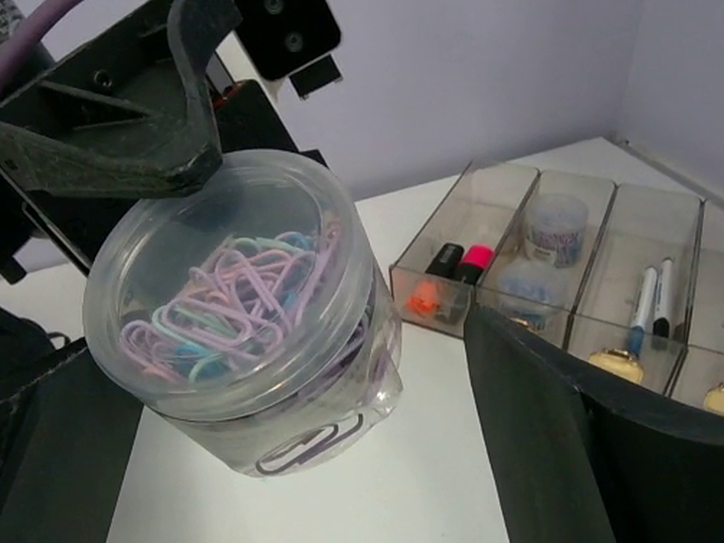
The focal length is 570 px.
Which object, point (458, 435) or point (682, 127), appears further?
point (682, 127)

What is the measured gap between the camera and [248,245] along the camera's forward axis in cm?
11.5

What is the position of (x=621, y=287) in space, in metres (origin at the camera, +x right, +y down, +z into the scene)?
(0.251, 0.015, 0.565)

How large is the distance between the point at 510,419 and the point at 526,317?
374mm

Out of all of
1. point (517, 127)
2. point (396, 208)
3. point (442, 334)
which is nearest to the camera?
point (442, 334)

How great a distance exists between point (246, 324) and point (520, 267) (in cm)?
43.9

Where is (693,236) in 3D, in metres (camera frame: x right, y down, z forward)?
(0.337, -0.036, 0.595)

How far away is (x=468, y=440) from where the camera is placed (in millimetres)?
447

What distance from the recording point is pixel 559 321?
18.22 inches

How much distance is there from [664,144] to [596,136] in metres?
0.093

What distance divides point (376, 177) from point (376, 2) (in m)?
0.215

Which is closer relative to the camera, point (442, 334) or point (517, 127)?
point (442, 334)

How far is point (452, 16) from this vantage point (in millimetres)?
651

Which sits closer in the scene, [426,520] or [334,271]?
[334,271]

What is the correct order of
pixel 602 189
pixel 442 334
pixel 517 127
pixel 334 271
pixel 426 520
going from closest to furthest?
pixel 334 271 < pixel 426 520 < pixel 442 334 < pixel 602 189 < pixel 517 127

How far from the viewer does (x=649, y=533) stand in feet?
0.223

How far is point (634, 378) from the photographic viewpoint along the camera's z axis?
17.33 inches

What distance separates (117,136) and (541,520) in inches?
5.08

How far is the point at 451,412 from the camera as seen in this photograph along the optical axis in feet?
1.535

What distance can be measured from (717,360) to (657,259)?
199mm

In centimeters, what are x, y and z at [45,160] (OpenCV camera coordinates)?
(-7.9, -2.8, 13.6)

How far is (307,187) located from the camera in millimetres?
117

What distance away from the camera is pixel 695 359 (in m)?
0.424
